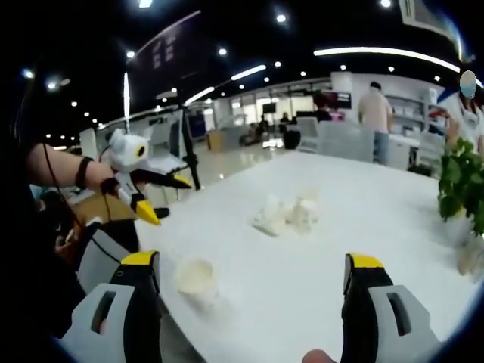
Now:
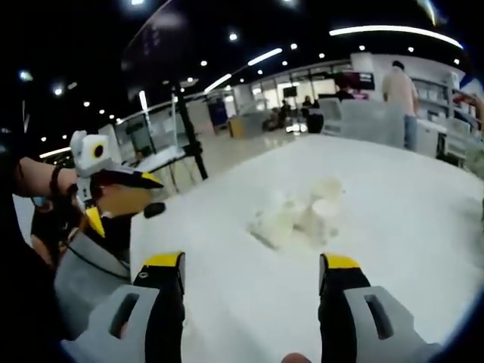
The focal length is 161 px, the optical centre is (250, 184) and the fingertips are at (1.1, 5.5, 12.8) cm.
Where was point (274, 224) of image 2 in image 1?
[274, 217]
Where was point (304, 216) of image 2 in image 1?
[292, 213]
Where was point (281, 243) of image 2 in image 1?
[279, 232]
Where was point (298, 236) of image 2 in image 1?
[289, 227]
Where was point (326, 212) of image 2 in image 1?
[310, 208]
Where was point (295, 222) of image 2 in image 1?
[286, 218]
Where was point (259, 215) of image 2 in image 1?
[262, 212]
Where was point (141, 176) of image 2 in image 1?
[173, 178]
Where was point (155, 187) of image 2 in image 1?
[183, 188]
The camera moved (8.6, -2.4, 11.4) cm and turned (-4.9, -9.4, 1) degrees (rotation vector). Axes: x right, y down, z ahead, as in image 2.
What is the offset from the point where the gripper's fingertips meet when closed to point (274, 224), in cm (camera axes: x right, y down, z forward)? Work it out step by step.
In image 1: (274, 217)
Lens distortion: small
With the camera's turn undone = (274, 217) rotated by (4.9, 9.4, -1) degrees = (302, 203)
Parallax in x = 302 − 274 = 28 px
Pixels from centre = 302 − 250 = 52 px
Depth = (focal length × move right − pixels from centre × move ahead) ÷ parallax = (161 × 8.6 − 52 × 11.4) ÷ 28 = (1384.6 − 592.8) ÷ 28 = 791.8 ÷ 28 = 28.3 cm
Right of the camera ≈ 4.3 cm
Down from the camera ≈ 7.4 cm
Offset = (right, down, depth) − fingertips = (4.3, 7.4, 28.3) − (1.1, 5.5, 12.8) = (3.2, 1.9, 15.5) cm
Between the fingers? no
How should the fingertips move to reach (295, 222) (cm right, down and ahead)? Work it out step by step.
In image 1: (286, 218)
Lens distortion: small
With the camera's turn undone = (286, 218) rotated by (4.9, 9.4, -1) degrees = (315, 204)
Parallax in x = 315 − 295 = 20 px
Pixels from centre = 315 − 250 = 65 px
Depth = (focal length × move right − pixels from centre × move ahead) ÷ parallax = (161 × 8.6 − 65 × 11.4) ÷ 20 = (1384.6 − 741) ÷ 20 = 643.6 ÷ 20 = 32.2 cm
Right of the camera ≈ 9.4 cm
Down from the camera ≈ 8.1 cm
Offset = (right, down, depth) − fingertips = (9.4, 8.1, 32.2) − (1.1, 5.5, 12.8) = (8.3, 2.6, 19.4) cm
Between the fingers? no
